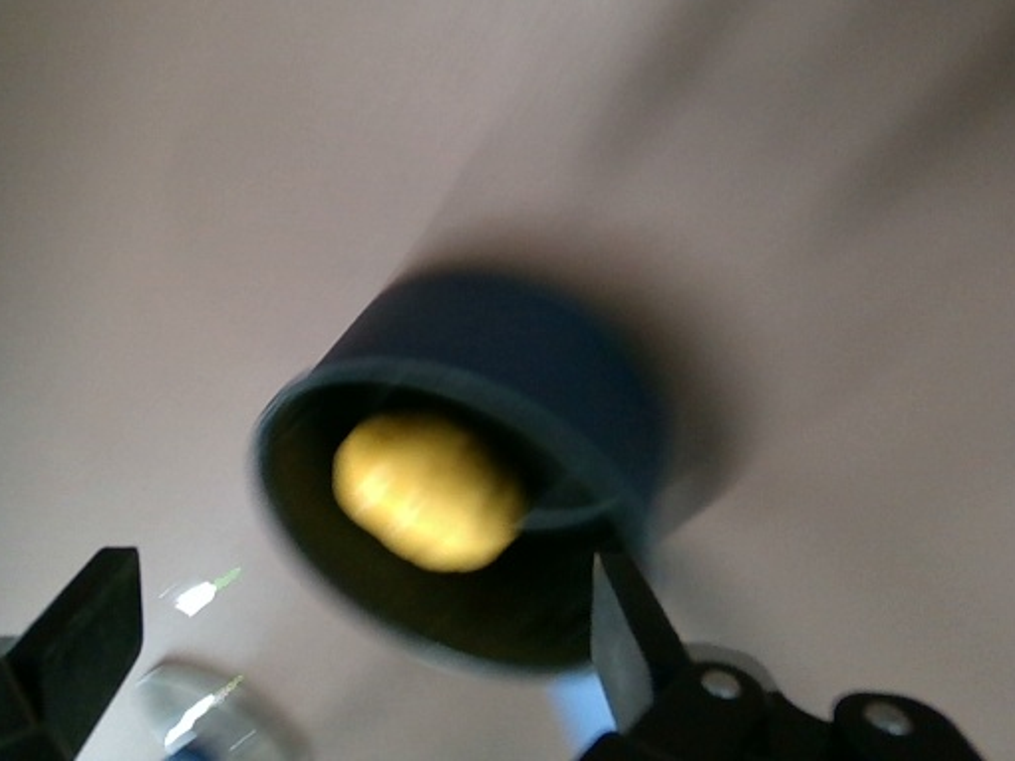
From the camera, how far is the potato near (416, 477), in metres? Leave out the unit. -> 0.337
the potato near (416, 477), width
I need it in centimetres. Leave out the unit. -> 8.8
